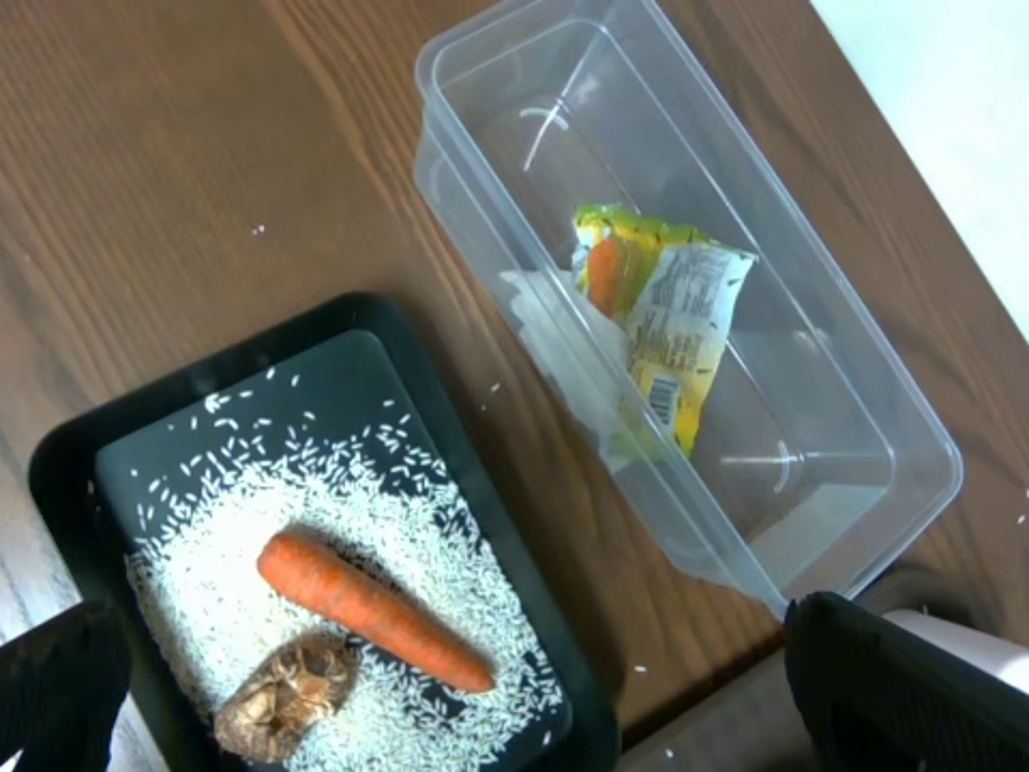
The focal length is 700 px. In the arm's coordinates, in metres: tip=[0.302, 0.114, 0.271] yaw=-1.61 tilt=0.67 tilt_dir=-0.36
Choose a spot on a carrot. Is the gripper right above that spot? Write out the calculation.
Carrot: pixel (305, 569)
Spot straight below the gripper: (324, 539)
Gap right in the picture ≈ -0.011 m
Gap up in the picture ≈ -0.012 m
Picture right, in the arm's axes = (cos(yaw), sin(yaw)) = (cos(-1.61), sin(-1.61)) = (-0.039, -0.999)
Picture up, in the arm's axes = (-sin(yaw), cos(yaw)) = (0.999, -0.039)
Move = gap right × picture right + gap up × picture up = -0.011 × (-0.039, -0.999) + (-0.012) × (0.999, -0.039) = (-0.012, 0.011) m
Target = tip + move = (0.302, 0.114) + (-0.012, 0.011) = (0.290, 0.125) m
Distance to move = √((-0.012)² + 0.011²) = 0.016 m
Lined up (within 0.02 m)? 0.016 < 0.02, so yes
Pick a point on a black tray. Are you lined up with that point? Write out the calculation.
Black tray: pixel (91, 522)
Spot straight below the gripper: (324, 539)
Gap right in the picture ≈ -0.113 m
Gap up in the picture ≈ 0.009 m
Picture right, in the arm's axes = (cos(yaw), sin(yaw)) = (cos(-1.61), sin(-1.61)) = (-0.039, -0.999)
Picture up, in the arm's axes = (-sin(yaw), cos(yaw)) = (0.999, -0.039)
Move = gap right × picture right + gap up × picture up = -0.113 × (-0.039, -0.999) + 0.009 × (0.999, -0.039) = (0.013, 0.113) m
Target = tip + move = (0.302, 0.114) + (0.013, 0.113) = (0.315, 0.227) m
Distance to move = √(0.013² + 0.113²) = 0.114 m
Lined up (within 0.02 m)? 0.114 ≥ 0.02, so no
